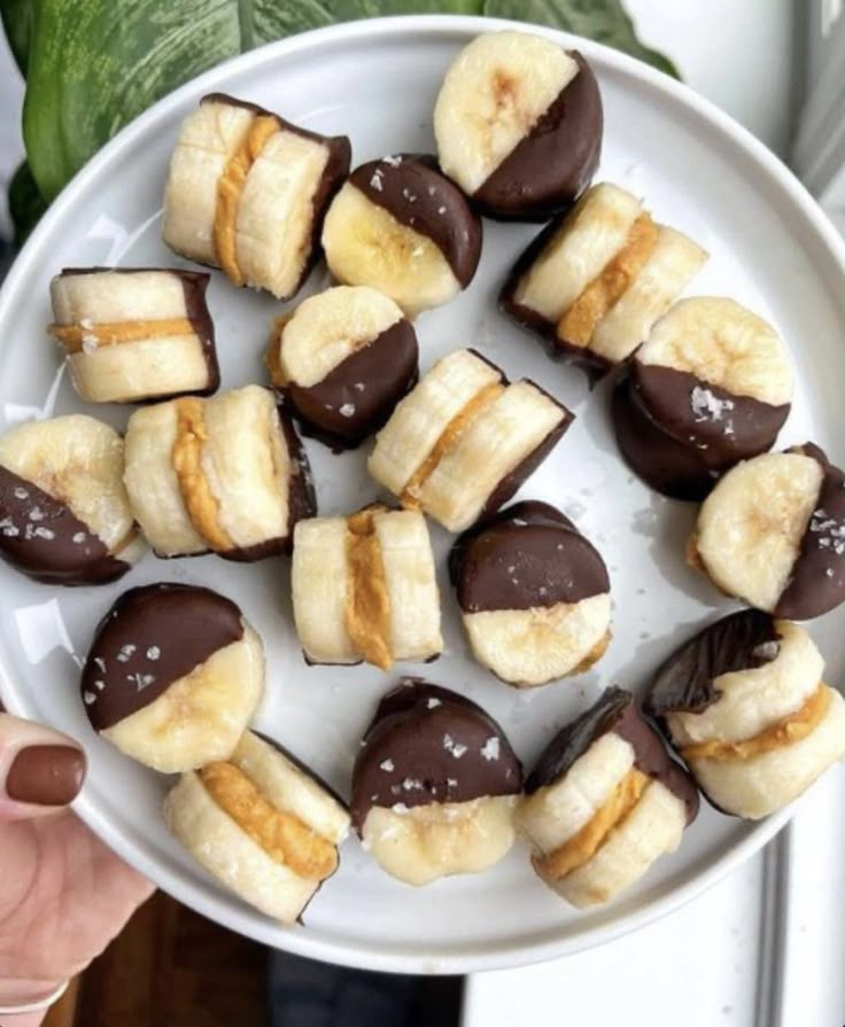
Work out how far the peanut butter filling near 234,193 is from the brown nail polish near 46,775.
115mm
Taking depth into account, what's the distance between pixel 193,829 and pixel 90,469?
72mm
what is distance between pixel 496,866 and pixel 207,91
164mm
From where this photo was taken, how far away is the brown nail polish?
373mm
